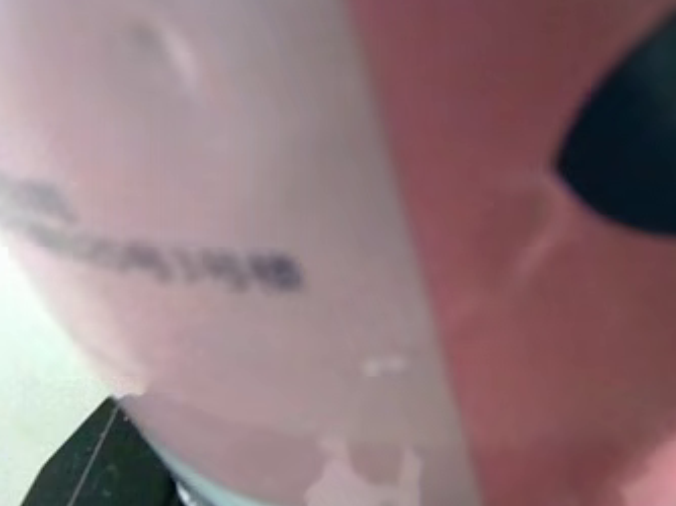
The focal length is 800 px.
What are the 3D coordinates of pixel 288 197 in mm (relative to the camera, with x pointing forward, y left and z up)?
(47, 3, 3)

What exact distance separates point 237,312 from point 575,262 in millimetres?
22

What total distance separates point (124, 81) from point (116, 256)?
0.01 meters

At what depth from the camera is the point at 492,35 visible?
0.133 ft

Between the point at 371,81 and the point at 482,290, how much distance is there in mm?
15

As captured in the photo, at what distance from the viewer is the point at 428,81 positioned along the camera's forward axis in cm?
4.2

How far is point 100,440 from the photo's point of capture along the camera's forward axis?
72mm

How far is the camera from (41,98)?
4.9 cm

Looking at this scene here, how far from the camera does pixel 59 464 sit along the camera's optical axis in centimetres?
7.1

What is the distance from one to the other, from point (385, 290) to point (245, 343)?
1.1cm

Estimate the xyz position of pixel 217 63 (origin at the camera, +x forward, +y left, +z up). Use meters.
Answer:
(0.043, 0.006, 0.010)

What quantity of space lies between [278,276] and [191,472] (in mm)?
21

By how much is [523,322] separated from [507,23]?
19 millimetres

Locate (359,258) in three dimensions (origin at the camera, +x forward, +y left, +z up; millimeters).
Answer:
(48, -1, 0)

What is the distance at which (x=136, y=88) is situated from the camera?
0.150ft

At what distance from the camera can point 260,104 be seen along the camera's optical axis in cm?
4.4

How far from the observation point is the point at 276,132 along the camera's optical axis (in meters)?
0.04

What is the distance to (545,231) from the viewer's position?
1.83 inches
